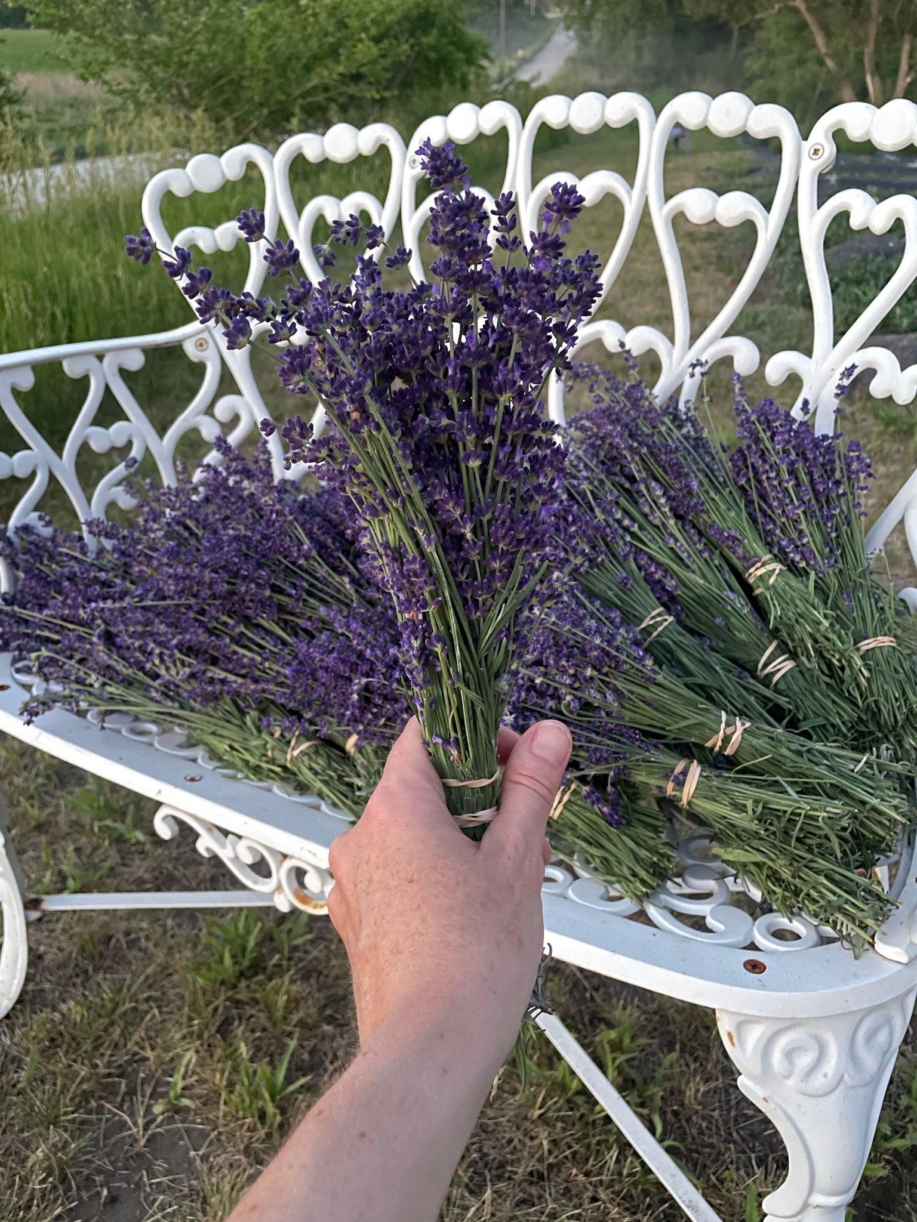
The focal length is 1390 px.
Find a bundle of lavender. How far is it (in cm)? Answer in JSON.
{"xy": [437, 434], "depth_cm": 66.0}
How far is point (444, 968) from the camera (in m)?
0.659
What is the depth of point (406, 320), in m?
0.656
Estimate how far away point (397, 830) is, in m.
0.708
